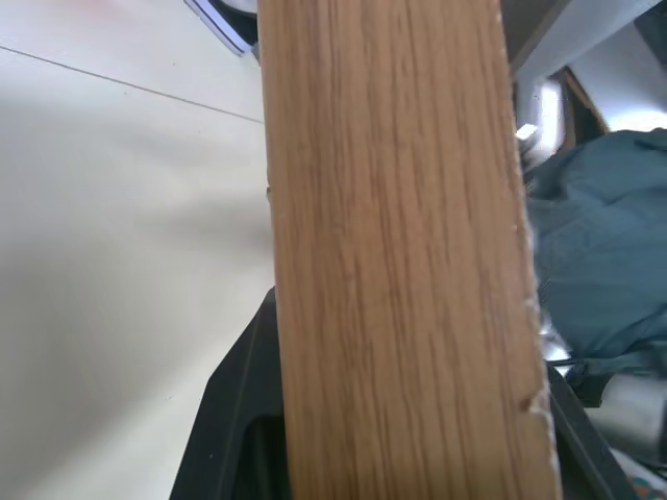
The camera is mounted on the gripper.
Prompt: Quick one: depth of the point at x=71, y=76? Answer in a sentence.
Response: Relative to the camera, the point at x=71, y=76 sits at a depth of 27.2 centimetres.

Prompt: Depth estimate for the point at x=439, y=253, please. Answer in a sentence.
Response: The depth of the point at x=439, y=253 is 5.6 centimetres.

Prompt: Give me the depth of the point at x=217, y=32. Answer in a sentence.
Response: Along the camera's viewing axis, the point at x=217, y=32 is 51.9 centimetres out.

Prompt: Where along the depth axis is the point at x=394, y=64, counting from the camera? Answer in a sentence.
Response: The estimated depth of the point at x=394, y=64 from the camera is 5.9 centimetres.

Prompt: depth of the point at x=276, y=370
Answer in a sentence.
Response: The point at x=276, y=370 sits 6.8 centimetres from the camera.

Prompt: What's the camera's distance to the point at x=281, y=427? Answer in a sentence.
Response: The point at x=281, y=427 appears at a camera distance of 6.3 centimetres.

